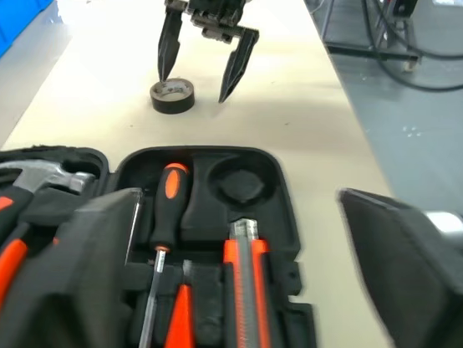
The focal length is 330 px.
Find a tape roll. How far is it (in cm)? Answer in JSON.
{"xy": [173, 94], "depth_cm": 38.5}
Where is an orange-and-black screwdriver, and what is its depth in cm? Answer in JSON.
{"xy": [171, 197], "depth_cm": 26.0}
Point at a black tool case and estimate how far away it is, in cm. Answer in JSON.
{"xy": [68, 326], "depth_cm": 6.6}
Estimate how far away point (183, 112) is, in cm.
38.4
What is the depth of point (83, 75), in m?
0.45
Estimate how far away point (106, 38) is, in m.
0.53
